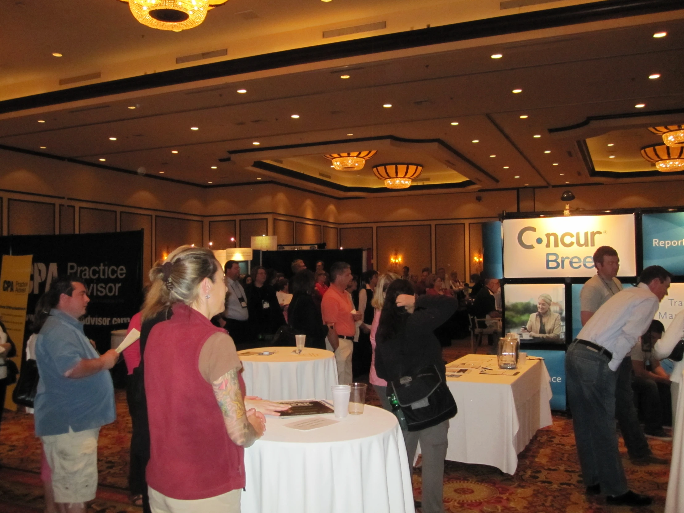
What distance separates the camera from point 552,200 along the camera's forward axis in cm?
1734

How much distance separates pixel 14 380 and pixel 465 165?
11.4 m

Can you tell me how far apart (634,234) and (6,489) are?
582 cm

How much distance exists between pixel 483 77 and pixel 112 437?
5851 mm

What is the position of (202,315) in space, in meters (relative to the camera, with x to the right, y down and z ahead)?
(-0.43, 0.18, 1.85)

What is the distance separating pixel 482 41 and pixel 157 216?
1061cm

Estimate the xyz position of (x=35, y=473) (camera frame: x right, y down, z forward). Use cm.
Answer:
(-229, 162, 445)

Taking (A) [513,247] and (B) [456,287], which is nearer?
(A) [513,247]

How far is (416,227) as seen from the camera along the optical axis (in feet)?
61.2

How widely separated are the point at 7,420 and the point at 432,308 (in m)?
5.14

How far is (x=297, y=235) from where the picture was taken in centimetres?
1691

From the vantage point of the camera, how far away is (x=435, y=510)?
3.16m

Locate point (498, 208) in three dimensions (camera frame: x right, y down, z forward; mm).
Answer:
(4692, -1450, 17875)

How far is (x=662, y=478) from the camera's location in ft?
14.0

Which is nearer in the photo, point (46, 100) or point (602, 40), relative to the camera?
point (602, 40)

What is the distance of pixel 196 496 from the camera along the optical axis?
70.2 inches

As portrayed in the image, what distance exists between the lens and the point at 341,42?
681 centimetres

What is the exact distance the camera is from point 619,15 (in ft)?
19.2

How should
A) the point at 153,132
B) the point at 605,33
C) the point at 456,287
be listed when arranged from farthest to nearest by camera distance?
the point at 456,287, the point at 153,132, the point at 605,33

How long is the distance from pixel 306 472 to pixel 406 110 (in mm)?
7701

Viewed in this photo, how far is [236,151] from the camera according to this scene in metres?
12.3

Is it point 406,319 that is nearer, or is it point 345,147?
point 406,319

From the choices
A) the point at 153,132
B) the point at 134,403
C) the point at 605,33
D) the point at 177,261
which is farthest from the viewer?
the point at 153,132
